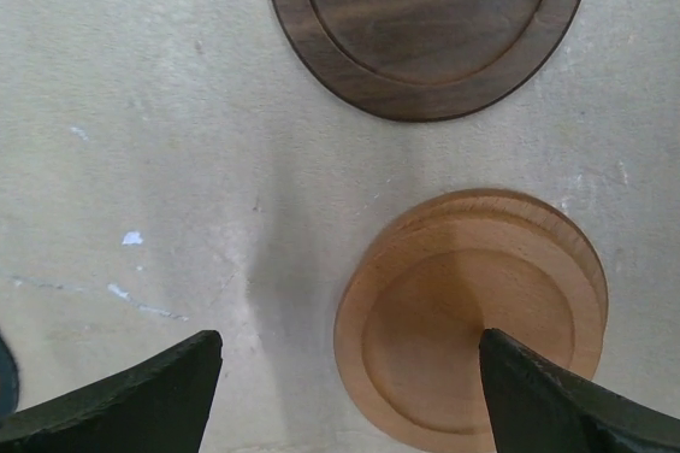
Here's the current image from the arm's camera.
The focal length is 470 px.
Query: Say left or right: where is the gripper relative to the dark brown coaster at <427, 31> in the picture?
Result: left
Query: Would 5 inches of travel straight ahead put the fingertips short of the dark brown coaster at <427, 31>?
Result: no
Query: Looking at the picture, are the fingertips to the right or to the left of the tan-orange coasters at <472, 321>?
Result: left
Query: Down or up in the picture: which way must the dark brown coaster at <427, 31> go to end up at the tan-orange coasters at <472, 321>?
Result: down
